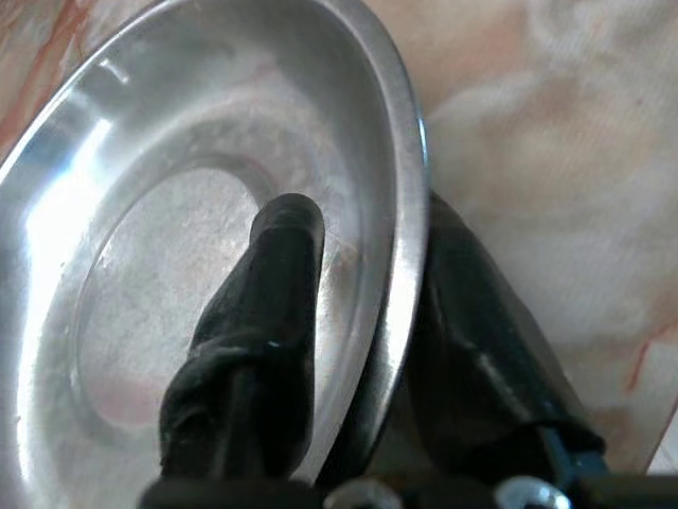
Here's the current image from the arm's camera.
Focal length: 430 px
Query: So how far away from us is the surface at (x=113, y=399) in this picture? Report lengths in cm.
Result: 13.9 cm
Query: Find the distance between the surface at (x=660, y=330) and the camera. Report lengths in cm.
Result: 8.0 cm
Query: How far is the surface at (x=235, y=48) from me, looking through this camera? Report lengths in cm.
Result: 15.0 cm
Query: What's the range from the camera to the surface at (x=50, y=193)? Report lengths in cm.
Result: 18.1 cm
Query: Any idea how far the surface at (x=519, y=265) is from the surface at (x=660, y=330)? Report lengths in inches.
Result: 1.1 in
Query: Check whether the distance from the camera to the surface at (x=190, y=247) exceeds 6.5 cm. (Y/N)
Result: Y
